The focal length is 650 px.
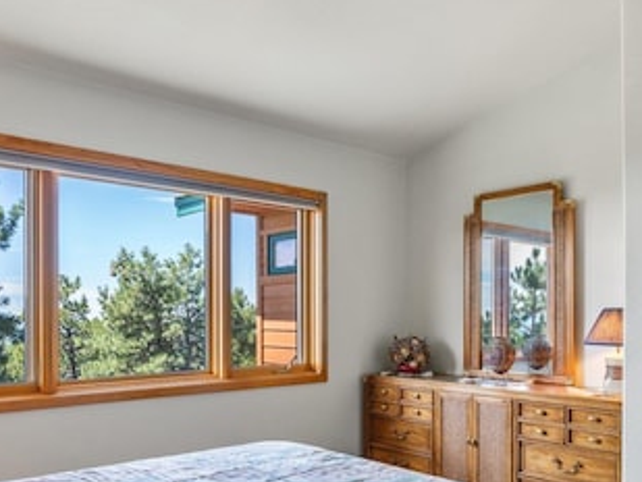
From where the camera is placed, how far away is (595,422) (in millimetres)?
3162

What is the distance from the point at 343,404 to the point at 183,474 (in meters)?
2.39

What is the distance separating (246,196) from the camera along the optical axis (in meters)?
4.01

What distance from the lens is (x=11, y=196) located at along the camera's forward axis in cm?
325

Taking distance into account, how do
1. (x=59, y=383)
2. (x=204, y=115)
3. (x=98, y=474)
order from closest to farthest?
(x=98, y=474) < (x=59, y=383) < (x=204, y=115)

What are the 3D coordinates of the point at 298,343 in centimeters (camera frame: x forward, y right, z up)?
(432, -15, -70)

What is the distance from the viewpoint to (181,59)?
3337 mm

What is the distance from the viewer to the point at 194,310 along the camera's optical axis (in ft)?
12.8

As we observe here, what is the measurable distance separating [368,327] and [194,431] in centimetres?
150

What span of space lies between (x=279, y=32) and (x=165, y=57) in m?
0.57

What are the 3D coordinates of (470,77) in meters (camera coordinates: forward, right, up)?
(3.97, 0.91, 0.97)

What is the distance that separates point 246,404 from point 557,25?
2780mm

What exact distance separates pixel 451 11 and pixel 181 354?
2.39 meters

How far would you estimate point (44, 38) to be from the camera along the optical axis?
9.93 ft

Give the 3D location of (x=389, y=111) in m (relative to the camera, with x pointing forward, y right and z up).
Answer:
(4.21, 0.45, 0.82)

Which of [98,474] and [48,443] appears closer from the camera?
[98,474]

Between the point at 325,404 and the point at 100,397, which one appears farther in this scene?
the point at 325,404

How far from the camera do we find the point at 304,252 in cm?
439

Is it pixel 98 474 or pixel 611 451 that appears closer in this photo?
pixel 98 474

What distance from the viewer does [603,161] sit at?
3790 millimetres

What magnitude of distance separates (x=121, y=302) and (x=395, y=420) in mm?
1932

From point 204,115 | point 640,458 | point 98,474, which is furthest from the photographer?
point 204,115

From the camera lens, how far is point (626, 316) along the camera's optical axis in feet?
9.25
